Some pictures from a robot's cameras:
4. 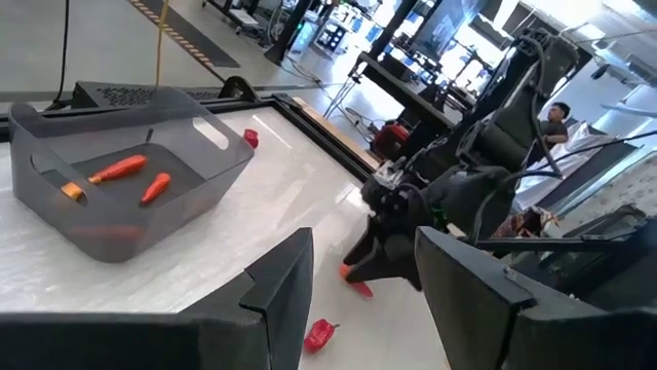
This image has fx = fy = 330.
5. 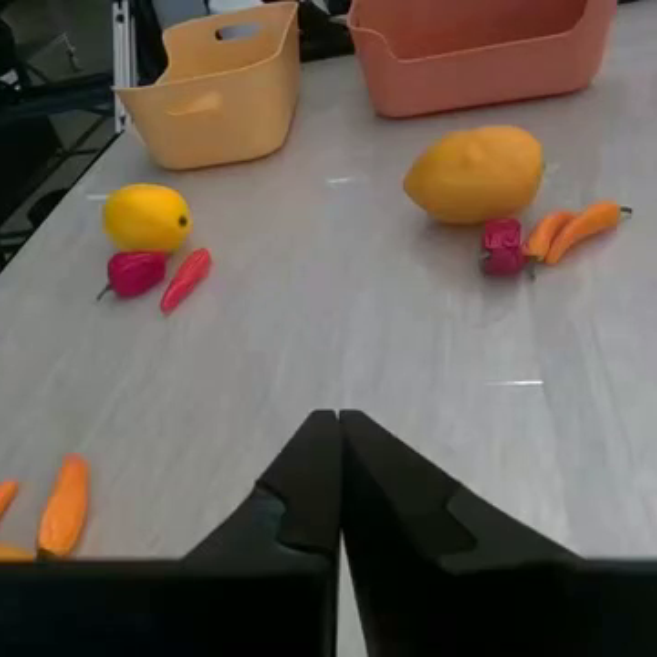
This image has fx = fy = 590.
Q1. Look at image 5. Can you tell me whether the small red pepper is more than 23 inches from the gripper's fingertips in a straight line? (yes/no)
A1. no

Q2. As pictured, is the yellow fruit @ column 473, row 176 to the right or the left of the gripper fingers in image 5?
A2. right

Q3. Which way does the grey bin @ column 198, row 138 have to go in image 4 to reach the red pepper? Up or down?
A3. down

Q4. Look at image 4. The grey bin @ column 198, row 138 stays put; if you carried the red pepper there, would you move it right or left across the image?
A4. left

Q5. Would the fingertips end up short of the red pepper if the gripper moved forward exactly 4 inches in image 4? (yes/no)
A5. yes

